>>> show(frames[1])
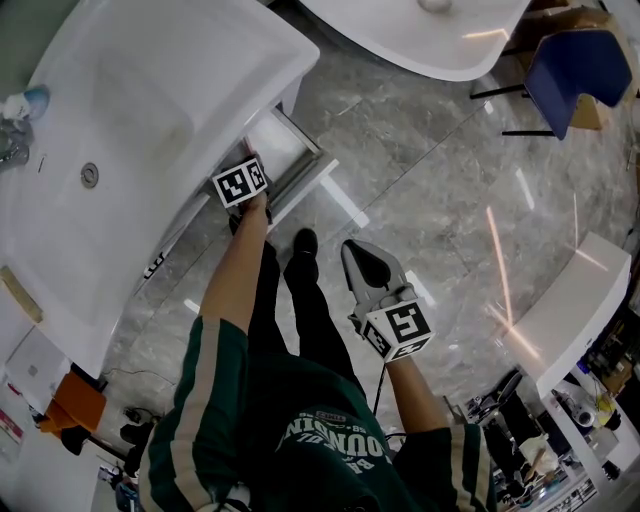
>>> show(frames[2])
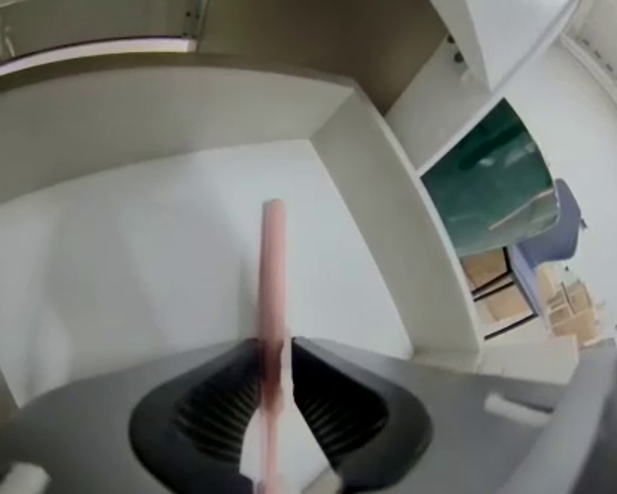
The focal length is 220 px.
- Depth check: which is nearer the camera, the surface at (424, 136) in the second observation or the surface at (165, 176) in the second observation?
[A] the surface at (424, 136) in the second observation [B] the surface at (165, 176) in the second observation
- [B] the surface at (165, 176) in the second observation
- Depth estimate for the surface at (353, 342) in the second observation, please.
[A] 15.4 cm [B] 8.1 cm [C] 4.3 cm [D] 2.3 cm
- [A] 15.4 cm
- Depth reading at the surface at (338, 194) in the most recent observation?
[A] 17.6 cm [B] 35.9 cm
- [A] 17.6 cm
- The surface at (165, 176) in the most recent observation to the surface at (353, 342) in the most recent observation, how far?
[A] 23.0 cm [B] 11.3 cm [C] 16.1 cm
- [C] 16.1 cm
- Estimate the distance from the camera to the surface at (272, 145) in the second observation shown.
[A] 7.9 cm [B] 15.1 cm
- [B] 15.1 cm
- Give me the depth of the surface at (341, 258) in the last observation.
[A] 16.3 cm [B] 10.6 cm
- [A] 16.3 cm
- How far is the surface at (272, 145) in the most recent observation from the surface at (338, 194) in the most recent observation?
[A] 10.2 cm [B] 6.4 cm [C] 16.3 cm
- [B] 6.4 cm
